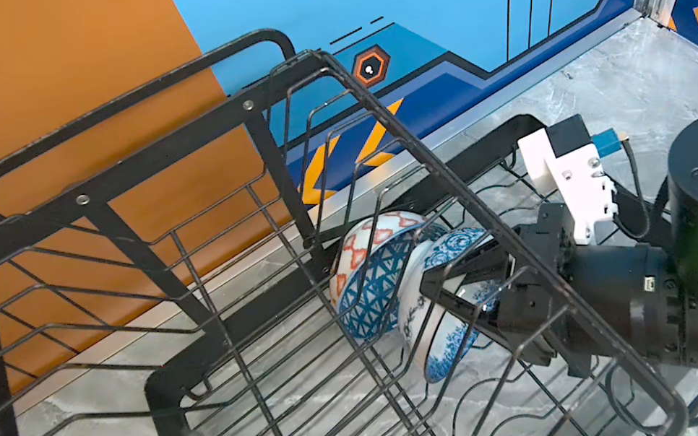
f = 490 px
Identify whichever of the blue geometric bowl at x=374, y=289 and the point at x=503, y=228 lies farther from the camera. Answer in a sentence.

As for the blue geometric bowl at x=374, y=289 and the point at x=503, y=228, the farther away is the blue geometric bowl at x=374, y=289.

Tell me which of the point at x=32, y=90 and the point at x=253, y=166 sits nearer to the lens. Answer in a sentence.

Looking at the point at x=32, y=90 and the point at x=253, y=166, what sits nearer the lens is the point at x=32, y=90.

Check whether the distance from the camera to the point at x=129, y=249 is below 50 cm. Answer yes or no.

yes

